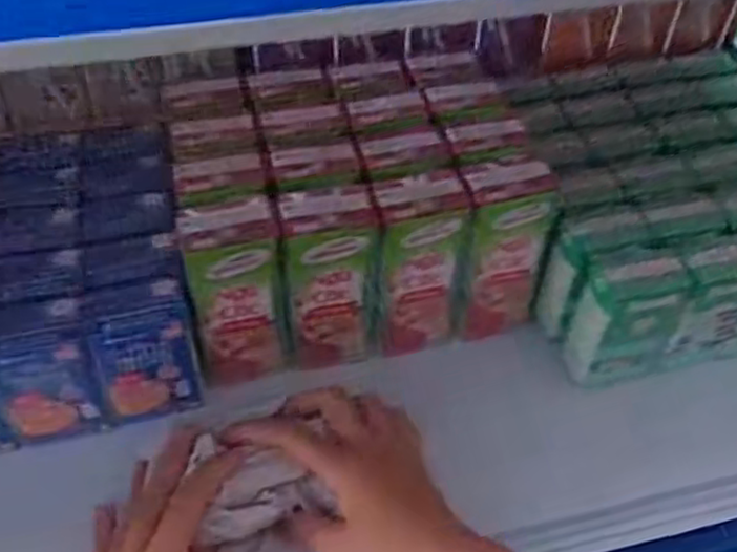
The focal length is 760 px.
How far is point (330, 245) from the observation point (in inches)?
15.96

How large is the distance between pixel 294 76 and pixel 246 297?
16.4cm

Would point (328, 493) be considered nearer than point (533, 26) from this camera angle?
Yes

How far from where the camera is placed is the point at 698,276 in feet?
1.38

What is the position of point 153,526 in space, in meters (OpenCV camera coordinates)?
(-0.100, 0.117, 0.353)

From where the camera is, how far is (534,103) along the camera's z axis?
0.54m

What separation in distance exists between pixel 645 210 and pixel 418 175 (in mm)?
145

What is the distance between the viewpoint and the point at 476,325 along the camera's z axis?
1.610ft

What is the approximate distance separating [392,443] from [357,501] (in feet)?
0.13

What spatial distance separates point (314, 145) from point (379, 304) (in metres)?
0.10

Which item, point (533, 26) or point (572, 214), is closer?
point (572, 214)

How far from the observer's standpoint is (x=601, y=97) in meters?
0.55

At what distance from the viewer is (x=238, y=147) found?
1.474ft

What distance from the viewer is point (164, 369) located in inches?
16.44

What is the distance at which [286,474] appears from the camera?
39.2cm

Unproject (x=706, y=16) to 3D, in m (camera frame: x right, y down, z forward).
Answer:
(0.257, -0.198, 0.576)

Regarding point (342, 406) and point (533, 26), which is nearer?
point (342, 406)

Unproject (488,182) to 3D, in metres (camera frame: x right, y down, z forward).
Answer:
(0.068, -0.053, 0.426)

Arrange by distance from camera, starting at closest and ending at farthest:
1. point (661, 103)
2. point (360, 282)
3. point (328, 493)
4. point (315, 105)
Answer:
point (328, 493) < point (360, 282) < point (315, 105) < point (661, 103)

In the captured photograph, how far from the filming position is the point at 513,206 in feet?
1.37

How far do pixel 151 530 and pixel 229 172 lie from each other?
7.74 inches

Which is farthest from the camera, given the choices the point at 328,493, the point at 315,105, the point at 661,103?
the point at 661,103

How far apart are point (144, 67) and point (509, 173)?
0.25 meters
